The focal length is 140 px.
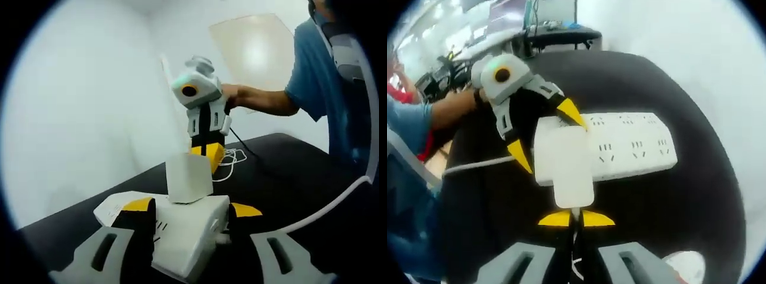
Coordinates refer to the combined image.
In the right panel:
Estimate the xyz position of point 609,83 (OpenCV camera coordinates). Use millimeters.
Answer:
(83, -150, 320)

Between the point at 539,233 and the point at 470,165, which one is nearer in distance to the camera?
the point at 539,233

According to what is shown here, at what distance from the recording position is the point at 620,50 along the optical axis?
74.4 cm

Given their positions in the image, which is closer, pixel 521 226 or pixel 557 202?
pixel 557 202

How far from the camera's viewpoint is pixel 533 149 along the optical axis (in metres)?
0.19

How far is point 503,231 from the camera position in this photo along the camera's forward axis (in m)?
0.13

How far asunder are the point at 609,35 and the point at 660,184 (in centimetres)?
113.0

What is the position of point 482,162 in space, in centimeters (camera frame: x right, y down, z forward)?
(-15.3, 3.0, 18.2)

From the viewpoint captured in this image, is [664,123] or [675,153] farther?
[664,123]

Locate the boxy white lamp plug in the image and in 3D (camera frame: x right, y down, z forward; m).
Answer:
(564, 163), at (-0.010, 0.018, 0.115)

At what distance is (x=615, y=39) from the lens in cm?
75.8

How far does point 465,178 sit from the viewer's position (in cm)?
16.3

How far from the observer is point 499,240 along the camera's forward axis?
12.1 cm

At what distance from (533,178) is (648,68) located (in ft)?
1.79

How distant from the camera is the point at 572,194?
10.4 cm

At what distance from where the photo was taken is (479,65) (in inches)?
5.71

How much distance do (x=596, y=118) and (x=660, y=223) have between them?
0.584 feet

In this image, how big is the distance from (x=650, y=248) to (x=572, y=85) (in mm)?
343
